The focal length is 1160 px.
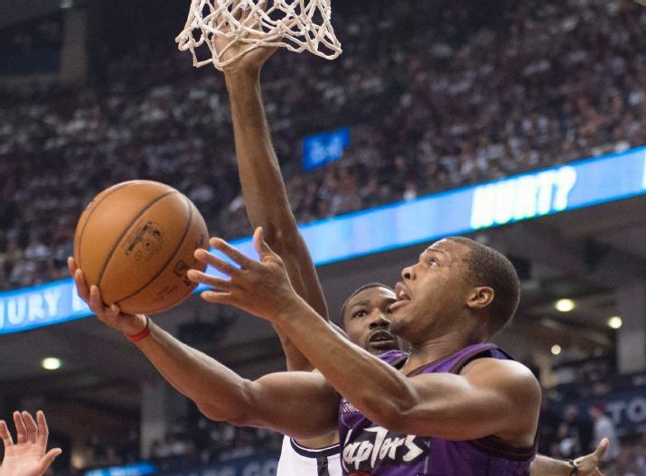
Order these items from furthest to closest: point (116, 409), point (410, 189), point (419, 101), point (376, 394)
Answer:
point (116, 409) → point (419, 101) → point (410, 189) → point (376, 394)

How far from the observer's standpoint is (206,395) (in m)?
2.96

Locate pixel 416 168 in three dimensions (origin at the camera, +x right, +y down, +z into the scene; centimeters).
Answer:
(112, -84, 1404)

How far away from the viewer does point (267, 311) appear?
8.14ft

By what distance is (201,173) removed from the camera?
1691 cm

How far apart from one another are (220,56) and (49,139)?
16.6 m

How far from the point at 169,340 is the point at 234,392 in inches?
8.4

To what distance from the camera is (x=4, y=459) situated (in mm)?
3338

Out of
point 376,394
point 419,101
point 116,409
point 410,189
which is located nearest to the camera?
point 376,394

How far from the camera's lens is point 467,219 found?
12.5 metres

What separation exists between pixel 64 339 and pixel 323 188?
4399 mm

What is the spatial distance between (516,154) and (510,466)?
10823 mm

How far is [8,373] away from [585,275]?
8.87 metres

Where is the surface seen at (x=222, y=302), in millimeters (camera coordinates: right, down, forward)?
(-212, 135, 2459)

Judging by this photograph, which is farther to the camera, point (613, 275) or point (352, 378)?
point (613, 275)

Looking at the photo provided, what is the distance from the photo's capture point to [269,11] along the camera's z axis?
335cm

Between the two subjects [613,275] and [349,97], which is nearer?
[613,275]

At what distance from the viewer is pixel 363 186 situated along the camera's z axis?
47.0ft

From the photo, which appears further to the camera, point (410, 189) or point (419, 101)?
point (419, 101)

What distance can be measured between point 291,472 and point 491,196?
9058 mm

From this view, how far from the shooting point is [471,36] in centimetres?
1738

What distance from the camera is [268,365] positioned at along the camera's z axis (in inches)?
687

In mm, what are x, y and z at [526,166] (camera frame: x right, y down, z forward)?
(2131, -748, 12203)
